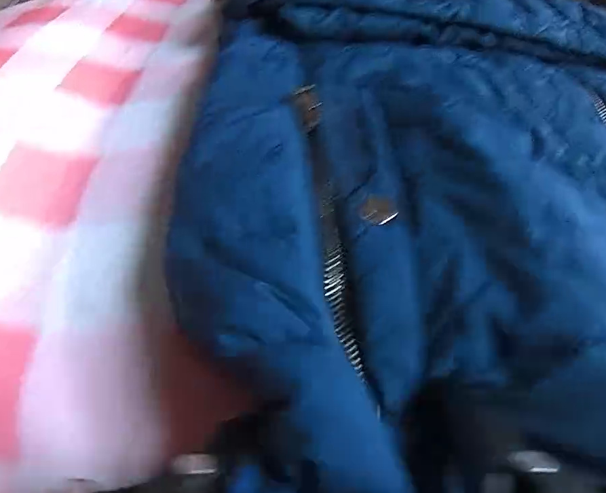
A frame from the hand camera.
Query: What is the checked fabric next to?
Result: The checked fabric is next to a jacket.
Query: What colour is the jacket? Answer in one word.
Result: Blue
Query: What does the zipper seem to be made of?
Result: The zipper seems to be made of metal.
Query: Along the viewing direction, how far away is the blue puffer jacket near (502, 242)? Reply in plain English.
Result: The blue puffer jacket near (502, 242) appears at a camera distance of 153 millimeters.
